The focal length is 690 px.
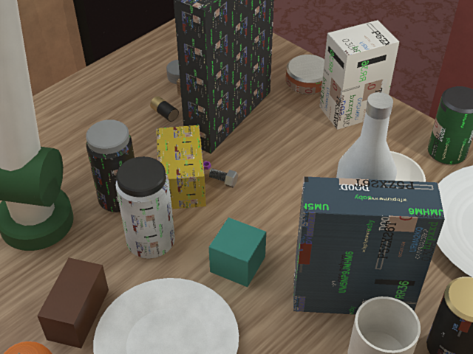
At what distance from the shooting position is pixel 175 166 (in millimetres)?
1066

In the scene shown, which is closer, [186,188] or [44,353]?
[44,353]

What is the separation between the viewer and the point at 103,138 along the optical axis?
1002 mm

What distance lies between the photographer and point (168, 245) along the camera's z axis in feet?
3.371

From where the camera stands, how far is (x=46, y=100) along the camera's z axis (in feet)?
4.219

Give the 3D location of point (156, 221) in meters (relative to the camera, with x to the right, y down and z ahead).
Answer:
(-0.113, 0.063, 0.970)

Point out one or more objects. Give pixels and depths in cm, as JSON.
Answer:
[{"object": "can", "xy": [452, 126], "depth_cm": 110.3}, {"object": "box", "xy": [363, 242], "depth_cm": 84.6}]

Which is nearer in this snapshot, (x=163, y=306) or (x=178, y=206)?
(x=163, y=306)

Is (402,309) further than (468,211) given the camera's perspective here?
No

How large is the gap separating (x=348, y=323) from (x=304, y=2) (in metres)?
2.110

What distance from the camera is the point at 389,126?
1.233 m

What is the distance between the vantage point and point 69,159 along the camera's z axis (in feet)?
3.863

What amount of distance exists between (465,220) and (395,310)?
0.259 meters

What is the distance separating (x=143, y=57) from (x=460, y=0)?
34.86 inches

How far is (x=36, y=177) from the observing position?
951 mm

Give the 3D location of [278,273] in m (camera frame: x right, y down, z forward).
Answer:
(0.062, 0.141, 1.012)

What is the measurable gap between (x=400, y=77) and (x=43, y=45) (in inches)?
49.17

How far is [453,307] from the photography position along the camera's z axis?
2.719 feet
